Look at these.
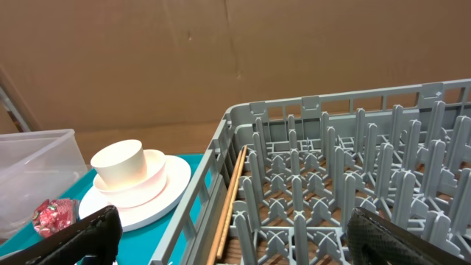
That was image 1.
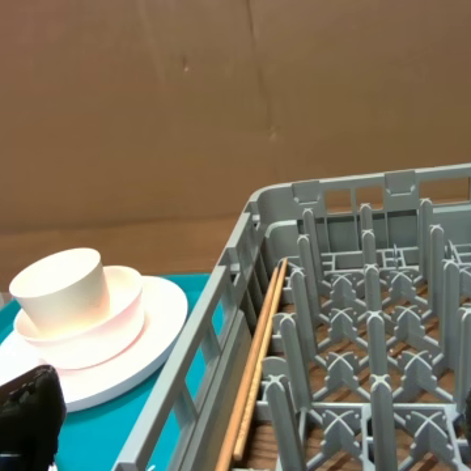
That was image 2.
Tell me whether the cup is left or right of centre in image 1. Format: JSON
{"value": "left"}
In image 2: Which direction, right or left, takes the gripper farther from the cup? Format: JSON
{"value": "right"}
